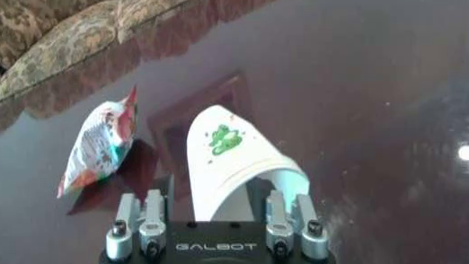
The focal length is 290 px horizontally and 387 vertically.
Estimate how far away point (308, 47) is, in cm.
41.6
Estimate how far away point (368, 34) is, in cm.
38.5
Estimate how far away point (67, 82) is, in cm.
65.7
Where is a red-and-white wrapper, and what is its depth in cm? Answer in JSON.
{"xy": [100, 141], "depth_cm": 33.0}
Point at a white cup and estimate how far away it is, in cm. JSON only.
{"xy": [229, 159], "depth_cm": 20.9}
